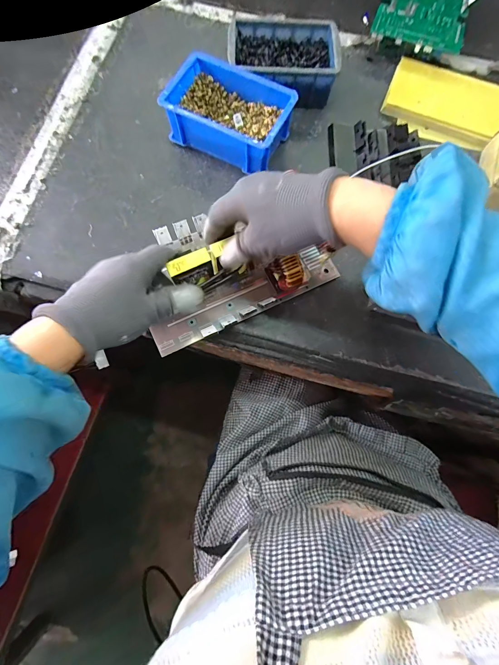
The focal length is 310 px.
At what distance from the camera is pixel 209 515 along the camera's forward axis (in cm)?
43.3

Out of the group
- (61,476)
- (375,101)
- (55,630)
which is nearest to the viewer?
(375,101)

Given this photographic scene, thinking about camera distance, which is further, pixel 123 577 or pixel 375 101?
pixel 123 577

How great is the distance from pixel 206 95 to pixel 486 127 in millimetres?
403

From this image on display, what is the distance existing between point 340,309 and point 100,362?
0.32 metres

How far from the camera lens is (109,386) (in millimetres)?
1032

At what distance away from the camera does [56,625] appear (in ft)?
3.03

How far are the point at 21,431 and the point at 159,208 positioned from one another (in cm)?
30.6

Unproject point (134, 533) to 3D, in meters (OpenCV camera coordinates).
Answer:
(-0.369, 0.644, 1.006)

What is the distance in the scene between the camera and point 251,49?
17.01 inches

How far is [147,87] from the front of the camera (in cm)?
46.3

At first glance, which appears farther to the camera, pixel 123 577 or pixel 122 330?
pixel 123 577

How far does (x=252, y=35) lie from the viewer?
44.2cm

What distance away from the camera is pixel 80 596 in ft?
3.08

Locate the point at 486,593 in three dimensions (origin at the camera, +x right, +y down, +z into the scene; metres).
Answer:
(0.135, 0.148, 0.179)

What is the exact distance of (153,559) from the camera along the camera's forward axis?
1015 mm

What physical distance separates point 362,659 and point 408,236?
0.736 ft

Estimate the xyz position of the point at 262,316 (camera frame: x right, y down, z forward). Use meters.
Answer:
(0.015, -0.018, 0.359)

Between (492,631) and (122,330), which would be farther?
(122,330)

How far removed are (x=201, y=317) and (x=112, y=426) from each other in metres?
0.84

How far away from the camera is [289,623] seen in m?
0.17

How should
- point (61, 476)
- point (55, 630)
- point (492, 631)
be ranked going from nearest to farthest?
point (492, 631), point (61, 476), point (55, 630)

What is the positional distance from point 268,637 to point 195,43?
69.0cm
